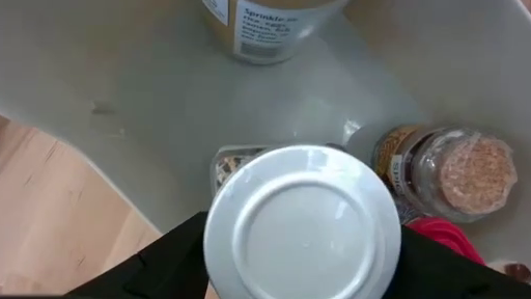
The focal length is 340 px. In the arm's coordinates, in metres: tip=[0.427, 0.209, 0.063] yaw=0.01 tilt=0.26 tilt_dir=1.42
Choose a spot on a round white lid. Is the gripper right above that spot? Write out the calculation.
Round white lid: at (303, 242)
Where the gripper would land: (286, 223)
Gap right in the picture ~ -0.001 m
Gap up in the picture ~ 0.006 m (measured in the arm's xy plane; from this camera angle, the point appears below the landing spot)
Picture right, in the arm's axes = (cos(yaw), sin(yaw)) = (cos(0.01), sin(0.01)) = (1.000, 0.010)
Picture up, in the arm's axes = (-sin(yaw), cos(yaw)) = (-0.010, 1.000)
Move = gap right * picture right + gap up * picture up = -0.001 * (1.000, 0.010) + 0.006 * (-0.010, 1.000) = (-0.001, 0.006) m
New position = tip + move = (0.427, 0.209) + (-0.001, 0.006) = (0.426, 0.215) m
Length of the move = sqrt((-0.001)**2 + 0.006**2) = 0.006 m
Lined up (within 0.02 m)? 0.006 < 0.02, so yes
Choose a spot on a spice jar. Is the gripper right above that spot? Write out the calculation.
Spice jar: at (449, 172)
Where the gripper would land: (286, 223)
Gap right in the picture ~ 0.062 m
Gap up in the picture ~ 0.014 m
Picture right, in the arm's axes = (cos(yaw), sin(yaw)) = (cos(0.01), sin(0.01)) = (1.000, 0.010)
Picture up, in the arm's axes = (-sin(yaw), cos(yaw)) = (-0.010, 1.000)
Move = gap right * picture right + gap up * picture up = 0.062 * (1.000, 0.010) + 0.014 * (-0.010, 1.000) = (0.062, 0.015) m
New position = tip + move = (0.427, 0.209) + (0.062, 0.015) = (0.489, 0.224) m
Length of the move = sqrt(0.062**2 + 0.015**2) = 0.064 m
Lined up (within 0.02 m)? 0.064 >= 0.02, so no
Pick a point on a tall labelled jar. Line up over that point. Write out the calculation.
Tall labelled jar: at (273, 17)
Where the gripper would land: (286, 223)
Gap right in the picture ~ -0.004 m
Gap up in the picture ~ 0.064 m
Picture right, in the arm's axes = (cos(yaw), sin(yaw)) = (cos(0.01), sin(0.01)) = (1.000, 0.010)
Picture up, in the arm's axes = (-sin(yaw), cos(yaw)) = (-0.010, 1.000)
Move = gap right * picture right + gap up * picture up = -0.004 * (1.000, 0.010) + 0.064 * (-0.010, 1.000) = (-0.005, 0.064) m
New position = tip + move = (0.427, 0.209) + (-0.005, 0.064) = (0.422, 0.273) m
Length of the move = sqrt((-0.005)**2 + 0.064**2) = 0.064 m
Lined up to begin with (within 0.02 m)? 0.064 >= 0.02, so no
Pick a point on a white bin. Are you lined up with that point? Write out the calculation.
White bin: at (44, 79)
Where the gripper would land: (286, 223)
Gap right in the picture ~ -0.083 m
Gap up in the picture ~ 0.049 m
Picture right, in the arm's axes = (cos(yaw), sin(yaw)) = (cos(0.01), sin(0.01)) = (1.000, 0.010)
Picture up, in the arm's axes = (-sin(yaw), cos(yaw)) = (-0.010, 1.000)
Move = gap right * picture right + gap up * picture up = -0.083 * (1.000, 0.010) + 0.049 * (-0.010, 1.000) = (-0.083, 0.048) m
New position = tip + move = (0.427, 0.209) + (-0.083, 0.048) = (0.344, 0.257) m
Length of the move = sqrt((-0.083)**2 + 0.048**2) = 0.096 m
Lined up (within 0.02 m)? 0.096 >= 0.02, so no
